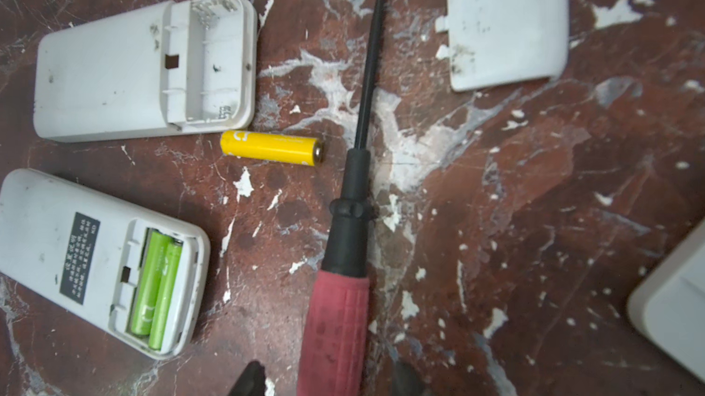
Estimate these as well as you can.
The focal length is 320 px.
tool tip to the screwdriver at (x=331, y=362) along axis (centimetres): 0.7
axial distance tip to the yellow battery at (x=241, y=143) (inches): 2.6
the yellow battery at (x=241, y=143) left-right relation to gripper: left
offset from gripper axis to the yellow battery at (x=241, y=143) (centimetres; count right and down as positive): -3.3, -4.7
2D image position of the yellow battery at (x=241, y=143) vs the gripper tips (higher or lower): higher
